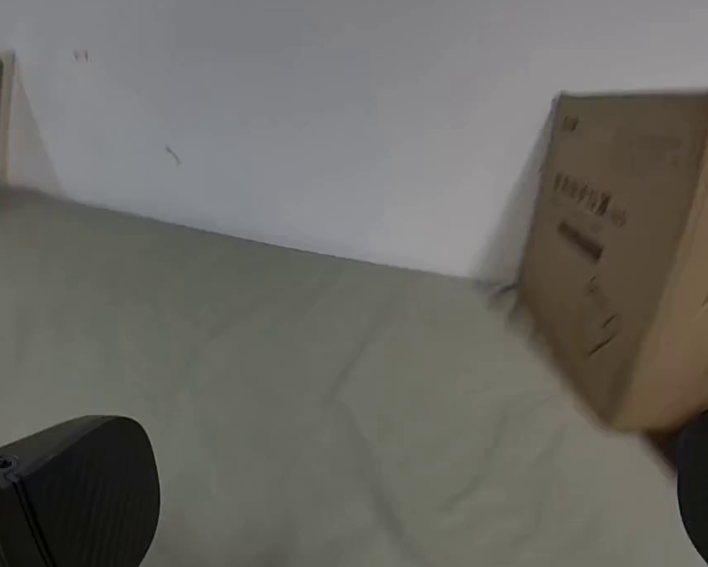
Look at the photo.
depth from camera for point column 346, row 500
463 millimeters
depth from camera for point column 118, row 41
1034 millimeters
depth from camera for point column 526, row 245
1132 millimeters
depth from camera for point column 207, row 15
999 millimeters
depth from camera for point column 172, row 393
560 millimeters
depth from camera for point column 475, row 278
1162 millimeters
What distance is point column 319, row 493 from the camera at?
466 millimeters
